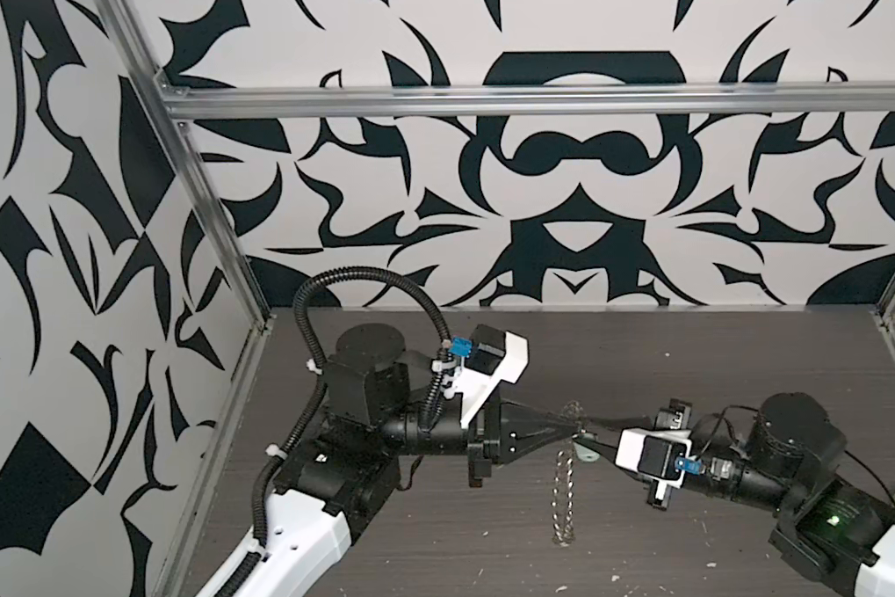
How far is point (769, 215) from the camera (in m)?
1.13
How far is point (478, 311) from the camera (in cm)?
126.1
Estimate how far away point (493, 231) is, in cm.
113.8
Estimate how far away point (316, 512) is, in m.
0.51
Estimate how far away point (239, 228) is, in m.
1.14
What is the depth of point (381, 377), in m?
0.54
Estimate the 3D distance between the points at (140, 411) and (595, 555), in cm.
66.8
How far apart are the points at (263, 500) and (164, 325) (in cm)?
61.3
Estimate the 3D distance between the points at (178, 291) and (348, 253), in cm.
27.8
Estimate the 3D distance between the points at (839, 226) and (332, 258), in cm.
88.2
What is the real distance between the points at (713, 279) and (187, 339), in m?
0.90
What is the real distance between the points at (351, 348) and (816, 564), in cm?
41.8
